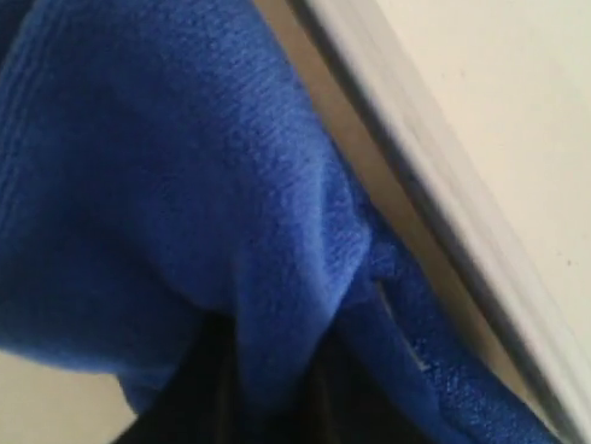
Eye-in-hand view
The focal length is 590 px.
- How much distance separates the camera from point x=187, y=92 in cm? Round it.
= 9
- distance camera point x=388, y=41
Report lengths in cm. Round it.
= 12
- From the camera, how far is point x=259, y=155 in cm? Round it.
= 9
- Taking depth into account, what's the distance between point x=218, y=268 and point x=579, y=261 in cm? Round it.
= 9
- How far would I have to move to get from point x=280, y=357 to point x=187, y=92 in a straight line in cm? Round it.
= 4
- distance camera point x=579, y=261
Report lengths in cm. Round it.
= 14
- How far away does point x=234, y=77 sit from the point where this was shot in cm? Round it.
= 9
